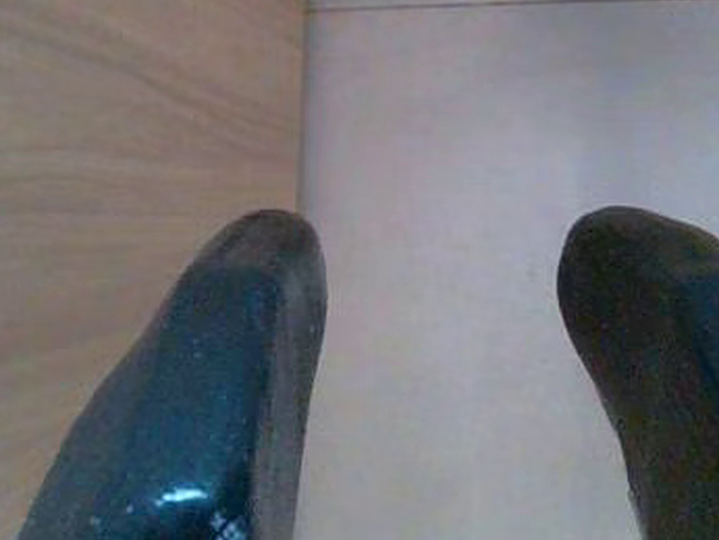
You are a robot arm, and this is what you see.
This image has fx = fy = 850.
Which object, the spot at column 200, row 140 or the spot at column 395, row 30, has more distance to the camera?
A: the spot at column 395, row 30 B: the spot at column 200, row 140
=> A
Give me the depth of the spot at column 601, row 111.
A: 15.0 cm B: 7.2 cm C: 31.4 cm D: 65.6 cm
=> D
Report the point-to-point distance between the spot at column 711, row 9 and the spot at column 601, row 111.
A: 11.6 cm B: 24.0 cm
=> A
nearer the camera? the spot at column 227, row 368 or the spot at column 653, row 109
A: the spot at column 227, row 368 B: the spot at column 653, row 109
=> A
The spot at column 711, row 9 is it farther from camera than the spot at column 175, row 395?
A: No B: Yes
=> B
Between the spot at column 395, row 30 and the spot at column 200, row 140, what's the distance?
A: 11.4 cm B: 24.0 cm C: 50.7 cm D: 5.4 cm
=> B
